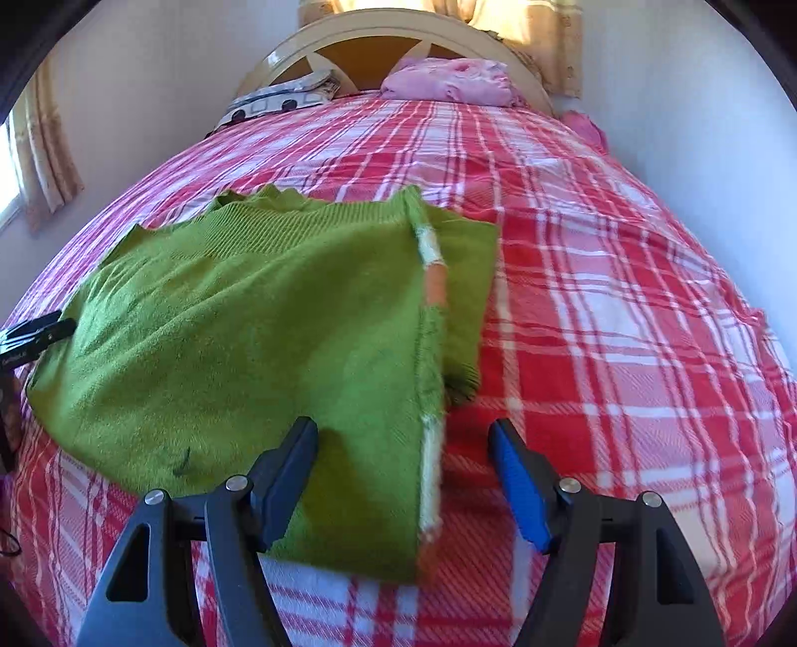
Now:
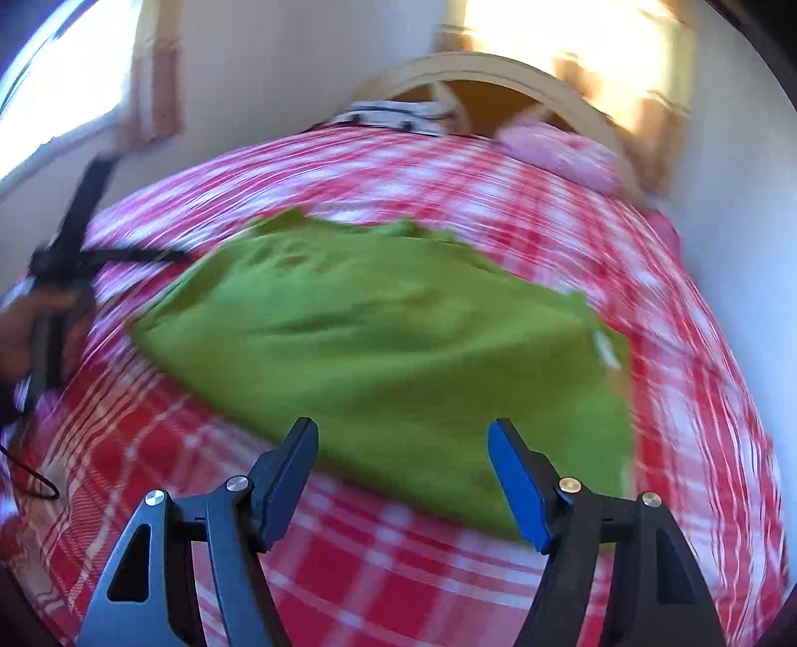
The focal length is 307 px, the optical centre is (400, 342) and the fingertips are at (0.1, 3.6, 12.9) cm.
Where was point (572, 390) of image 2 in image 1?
[350, 315]
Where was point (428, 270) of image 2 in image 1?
[219, 235]
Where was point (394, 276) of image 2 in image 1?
[183, 256]
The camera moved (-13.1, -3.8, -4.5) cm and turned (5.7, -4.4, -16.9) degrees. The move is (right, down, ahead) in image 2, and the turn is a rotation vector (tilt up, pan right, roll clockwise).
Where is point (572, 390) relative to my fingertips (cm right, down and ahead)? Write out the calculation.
In image 1: (350, 315)
Lens distortion: too large to triangulate
Depth ~ 19.1 cm
Right of the camera ~ 12.2 cm
Down from the camera ~ 3.4 cm
Offset = (right, down, depth) - fingertips = (12.2, 3.4, 19.1) - (0.1, 3.6, 12.9) = (12.1, -0.2, 6.2) cm
Would closing now pinch that exact spot? no
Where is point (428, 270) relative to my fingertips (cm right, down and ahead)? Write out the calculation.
In image 1: (219, 235)
Lens distortion: too large to triangulate
Depth ~ 27.6 cm
Right of the camera ~ 2.6 cm
Down from the camera ~ -6.6 cm
Offset = (right, down, depth) - fingertips = (2.6, -6.6, 27.6) - (0.1, 3.6, 12.9) = (2.5, -10.2, 14.7) cm
Would closing now pinch that exact spot? no
